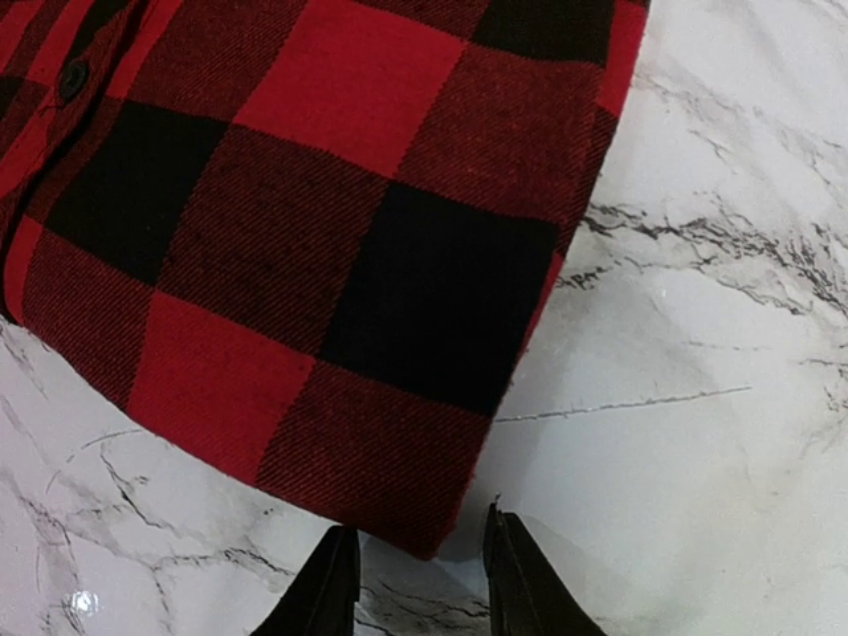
**Question:** After the button @ x=74, y=76 and the plaid @ x=289, y=224 trade places, the plaid @ x=289, y=224 ends up on which side of where it started in the image, left or right?
A. right
B. left
**Answer:** B.

**Question:** Would the plaid @ x=289, y=224 have to move leftward in the image to sit directly above or below the button @ x=74, y=76?
A. yes
B. no
**Answer:** A.

